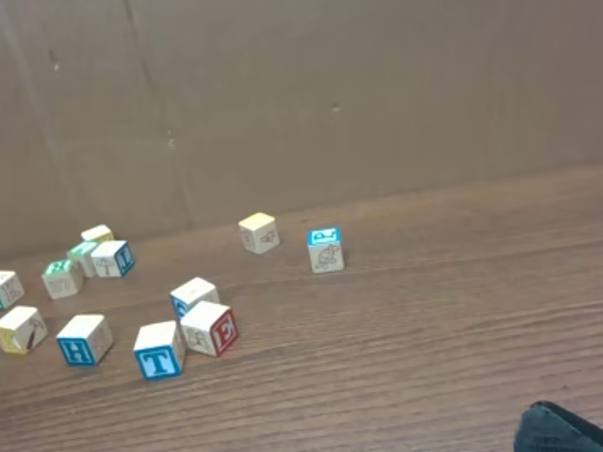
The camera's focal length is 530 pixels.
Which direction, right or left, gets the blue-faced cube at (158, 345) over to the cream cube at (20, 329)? Left
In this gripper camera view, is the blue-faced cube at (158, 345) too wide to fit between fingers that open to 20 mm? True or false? True
